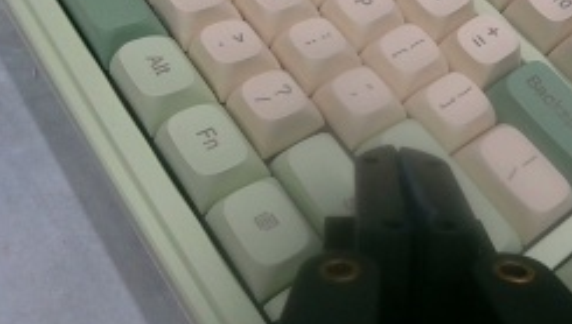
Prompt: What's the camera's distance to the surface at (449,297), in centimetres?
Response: ~7.3 centimetres

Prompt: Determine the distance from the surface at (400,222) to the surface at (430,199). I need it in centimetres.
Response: ~0.8 centimetres

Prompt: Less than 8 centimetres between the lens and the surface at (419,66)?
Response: no

